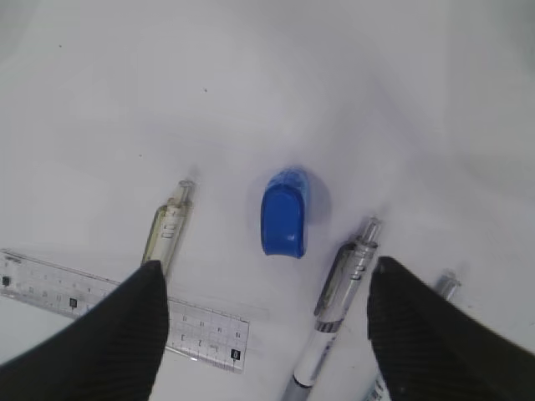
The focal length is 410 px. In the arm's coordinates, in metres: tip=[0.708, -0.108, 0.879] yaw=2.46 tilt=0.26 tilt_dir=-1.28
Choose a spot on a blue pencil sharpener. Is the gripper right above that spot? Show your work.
Blue pencil sharpener: pixel (285, 200)
Spot straight below the gripper: (290, 210)
Offset right in the image ~ -0.002 m
Offset up in the image ~ 0.004 m
Image right, in the arm's axes = (cos(yaw), sin(yaw)) = (cos(2.46), sin(2.46)) = (-0.777, 0.630)
Image up, in the arm's axes = (-sin(yaw), cos(yaw)) = (-0.630, -0.777)
Move = offset right * image right + offset up * image up = -0.002 * (-0.777, 0.630) + 0.004 * (-0.630, -0.777) = (-0.001, -0.004) m
Goal = tip + move = (0.708, -0.108) + (-0.001, -0.004) = (0.707, -0.112) m
Distance to move = sqrt((-0.001)**2 + (-0.004)**2) = 0.004 m
Lined up (within 0.02 m)? 0.004 < 0.02, so yes
